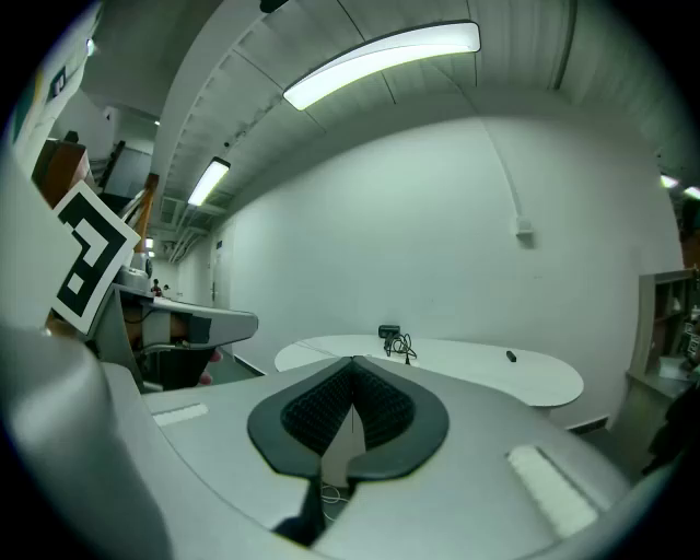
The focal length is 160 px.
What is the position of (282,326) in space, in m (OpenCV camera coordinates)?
(-0.676, 0.481, 1.504)

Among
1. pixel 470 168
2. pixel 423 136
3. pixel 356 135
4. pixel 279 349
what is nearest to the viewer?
pixel 470 168

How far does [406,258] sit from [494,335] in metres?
0.633

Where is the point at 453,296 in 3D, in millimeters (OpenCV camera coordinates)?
(530, 103, 781)

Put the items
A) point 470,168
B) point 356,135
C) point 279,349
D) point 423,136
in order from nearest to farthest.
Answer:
point 470,168 → point 423,136 → point 356,135 → point 279,349

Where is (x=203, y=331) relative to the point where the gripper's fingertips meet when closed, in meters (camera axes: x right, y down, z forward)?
(-0.094, -0.016, -0.020)

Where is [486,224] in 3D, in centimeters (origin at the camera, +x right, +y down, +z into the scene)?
(69.2, -27.1, 69.2)

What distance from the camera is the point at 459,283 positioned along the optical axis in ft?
2.512

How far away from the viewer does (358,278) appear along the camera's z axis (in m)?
1.085

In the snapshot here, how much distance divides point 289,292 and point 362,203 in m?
0.992

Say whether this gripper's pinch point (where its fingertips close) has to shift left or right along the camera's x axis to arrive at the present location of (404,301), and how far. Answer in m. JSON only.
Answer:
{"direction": "right", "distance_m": 0.307}

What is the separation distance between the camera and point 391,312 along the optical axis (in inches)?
37.76

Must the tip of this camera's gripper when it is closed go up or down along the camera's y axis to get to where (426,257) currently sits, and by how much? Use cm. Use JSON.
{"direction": "up", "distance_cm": 16.2}

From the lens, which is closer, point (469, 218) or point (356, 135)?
point (469, 218)

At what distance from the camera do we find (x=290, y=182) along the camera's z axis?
1550mm

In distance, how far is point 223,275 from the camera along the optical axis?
2.511 m

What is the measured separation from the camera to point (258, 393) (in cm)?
6.1

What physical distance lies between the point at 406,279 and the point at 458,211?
47.8 centimetres

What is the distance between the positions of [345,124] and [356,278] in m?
1.432

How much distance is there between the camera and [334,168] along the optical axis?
1232mm

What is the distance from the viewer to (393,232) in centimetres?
96.5

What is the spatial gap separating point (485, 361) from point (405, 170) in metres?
1.110

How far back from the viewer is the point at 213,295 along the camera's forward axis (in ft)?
9.317

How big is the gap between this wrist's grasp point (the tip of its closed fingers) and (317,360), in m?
0.600

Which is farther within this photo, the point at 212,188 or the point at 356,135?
the point at 212,188

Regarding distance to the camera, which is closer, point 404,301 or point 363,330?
point 404,301

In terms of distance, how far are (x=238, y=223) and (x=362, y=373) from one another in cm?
292.2
